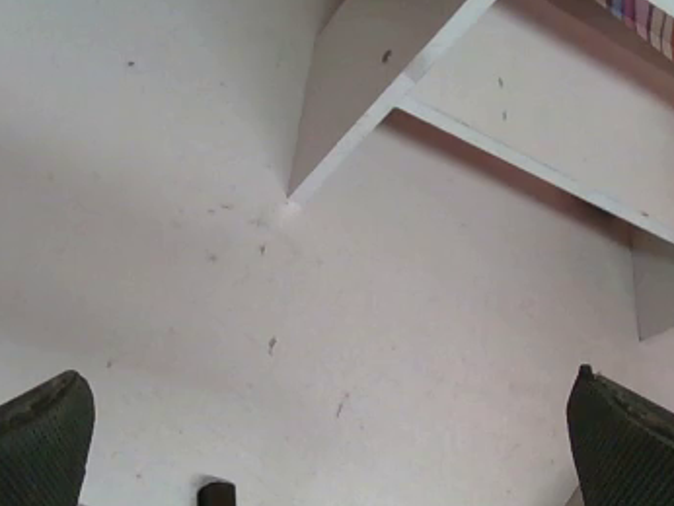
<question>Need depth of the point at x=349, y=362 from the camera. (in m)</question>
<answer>0.475 m.</answer>
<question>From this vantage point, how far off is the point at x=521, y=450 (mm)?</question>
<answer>510 mm.</answer>
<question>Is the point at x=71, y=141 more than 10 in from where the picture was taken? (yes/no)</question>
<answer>Yes.</answer>
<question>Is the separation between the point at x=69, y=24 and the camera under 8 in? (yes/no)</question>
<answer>No.</answer>
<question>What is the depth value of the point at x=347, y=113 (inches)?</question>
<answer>18.0 in.</answer>
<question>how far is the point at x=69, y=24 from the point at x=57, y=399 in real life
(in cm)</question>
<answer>40.9 cm.</answer>
